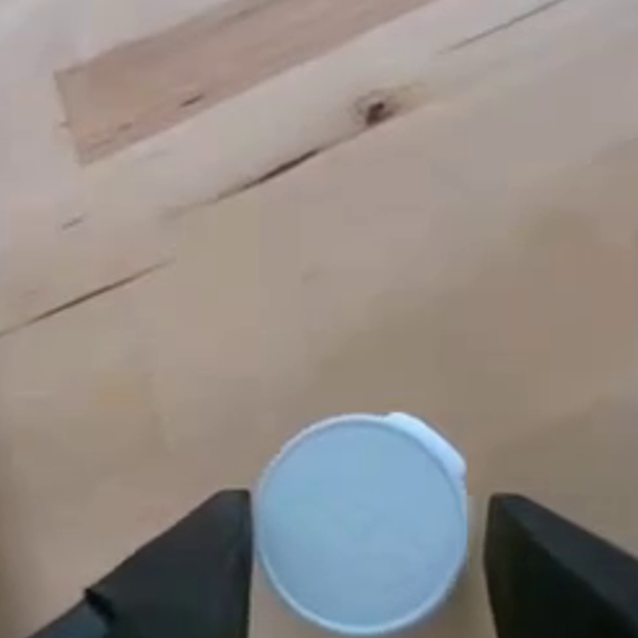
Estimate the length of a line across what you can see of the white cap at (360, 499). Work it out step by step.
Physical span ≈ 2.7 cm
Edges: (360, 413), (360, 636)
Span in pixels = 636 - 413 = 223 px
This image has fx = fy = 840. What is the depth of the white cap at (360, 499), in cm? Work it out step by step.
Distance from the camera = focal length × physical span / span in pixels = 840 × 2.7 / 223 = 10.2 cm
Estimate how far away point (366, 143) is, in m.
0.17
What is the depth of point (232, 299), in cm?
17.7
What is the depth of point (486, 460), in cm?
16.0
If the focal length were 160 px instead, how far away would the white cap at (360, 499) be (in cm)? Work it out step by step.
Distance from the camera = focal length × physical span / span in pixels = 160 × 2.7 / 223 = 1.9 cm
